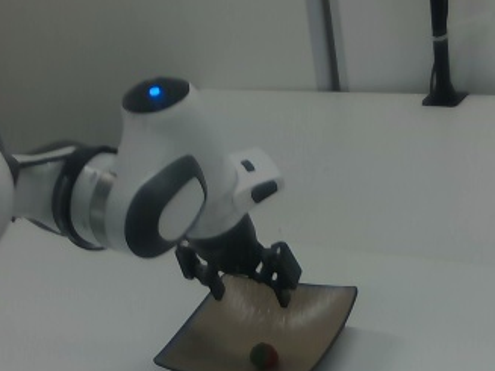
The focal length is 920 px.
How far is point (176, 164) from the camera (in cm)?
89.5
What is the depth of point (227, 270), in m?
1.107
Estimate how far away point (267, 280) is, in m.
1.091
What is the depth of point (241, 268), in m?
1.079
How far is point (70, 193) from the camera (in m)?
0.905
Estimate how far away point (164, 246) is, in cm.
90.7
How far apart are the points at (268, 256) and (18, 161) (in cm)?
31.6
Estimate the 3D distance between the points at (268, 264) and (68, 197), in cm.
28.5
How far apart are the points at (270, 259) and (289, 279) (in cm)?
3.8
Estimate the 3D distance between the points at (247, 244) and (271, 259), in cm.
3.4
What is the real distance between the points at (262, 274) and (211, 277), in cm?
7.0
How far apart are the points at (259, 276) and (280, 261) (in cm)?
4.2
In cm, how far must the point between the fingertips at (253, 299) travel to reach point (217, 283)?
5.0
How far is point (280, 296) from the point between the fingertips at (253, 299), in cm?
5.7
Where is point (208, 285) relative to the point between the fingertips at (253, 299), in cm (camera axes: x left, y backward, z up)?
5.7, 1.2, 1.7
